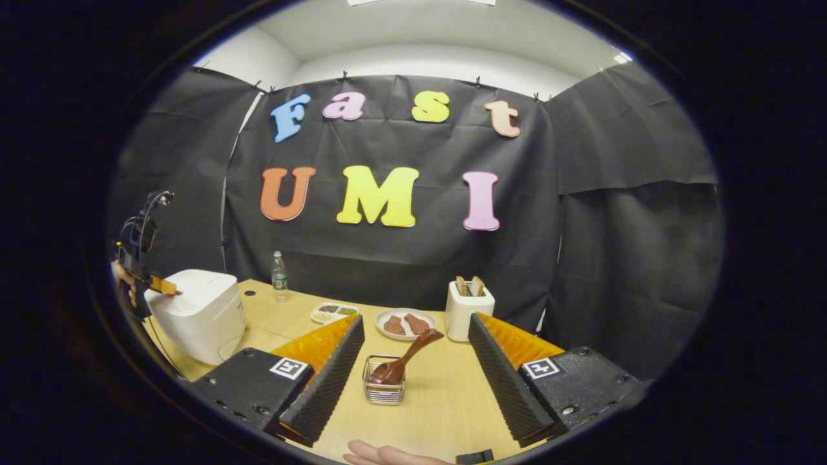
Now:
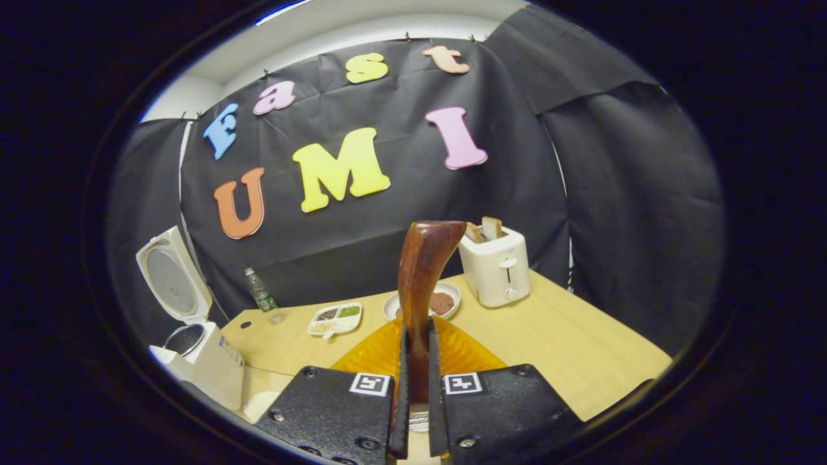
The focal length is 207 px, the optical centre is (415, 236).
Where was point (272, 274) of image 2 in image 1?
[290, 260]
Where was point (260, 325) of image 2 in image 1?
[264, 298]
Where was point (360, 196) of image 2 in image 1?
[388, 225]
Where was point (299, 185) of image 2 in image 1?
[341, 197]
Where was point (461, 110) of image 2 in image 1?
[495, 177]
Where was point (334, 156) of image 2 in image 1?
[378, 184]
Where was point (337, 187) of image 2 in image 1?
[371, 211]
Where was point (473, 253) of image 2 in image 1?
[455, 301]
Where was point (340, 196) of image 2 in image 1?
[371, 220]
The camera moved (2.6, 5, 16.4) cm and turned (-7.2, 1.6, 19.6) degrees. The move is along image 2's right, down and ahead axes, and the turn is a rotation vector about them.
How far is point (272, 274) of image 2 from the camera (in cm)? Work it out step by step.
Same point in image 1: (290, 260)
Lens distortion: too large to triangulate
Depth by eye ≈ 71.1 cm
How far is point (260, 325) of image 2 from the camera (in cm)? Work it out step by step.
Same point in image 1: (264, 298)
Lens distortion: too large to triangulate
Depth by eye ≈ 51.3 cm
